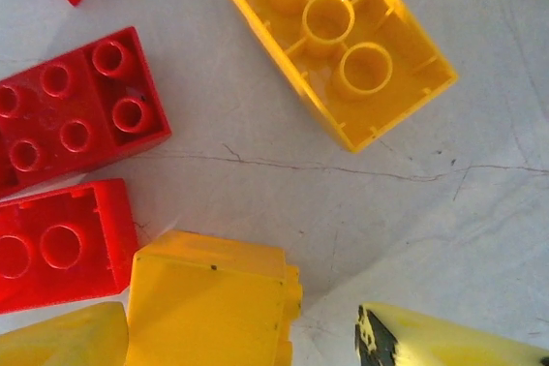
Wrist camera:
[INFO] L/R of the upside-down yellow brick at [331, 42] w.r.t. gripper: right
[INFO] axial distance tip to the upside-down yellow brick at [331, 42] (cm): 3.3
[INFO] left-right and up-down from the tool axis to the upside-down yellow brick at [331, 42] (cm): 2.3 to the right, 6.1 up
